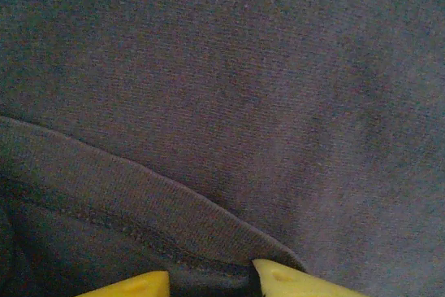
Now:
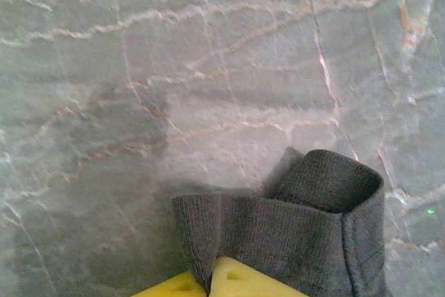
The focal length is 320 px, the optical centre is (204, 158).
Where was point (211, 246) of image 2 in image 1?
moved
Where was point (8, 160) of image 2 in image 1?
out of view
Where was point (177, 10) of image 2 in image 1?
out of view
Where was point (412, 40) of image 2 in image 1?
out of view
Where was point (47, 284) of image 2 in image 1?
out of view
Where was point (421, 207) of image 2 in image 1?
out of view
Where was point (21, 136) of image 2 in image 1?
out of view
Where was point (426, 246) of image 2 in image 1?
out of view
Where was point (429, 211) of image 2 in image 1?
out of view
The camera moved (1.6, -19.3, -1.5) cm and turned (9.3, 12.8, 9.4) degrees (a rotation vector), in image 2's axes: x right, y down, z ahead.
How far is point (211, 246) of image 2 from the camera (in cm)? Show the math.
In image 1: it moved, so can't triangulate
Depth by eye: about 8.8 cm
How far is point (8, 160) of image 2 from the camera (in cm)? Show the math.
In image 1: out of view, so can't triangulate
Depth by eye: about 8.2 cm
